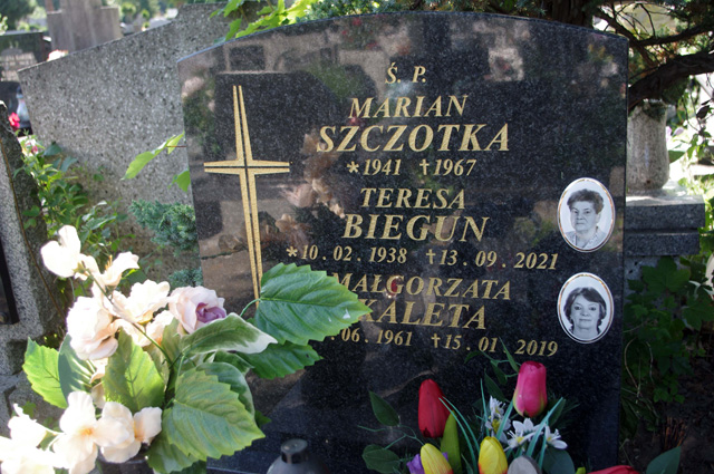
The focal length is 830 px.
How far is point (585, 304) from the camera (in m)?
1.36
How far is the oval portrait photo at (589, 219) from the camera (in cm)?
132.1
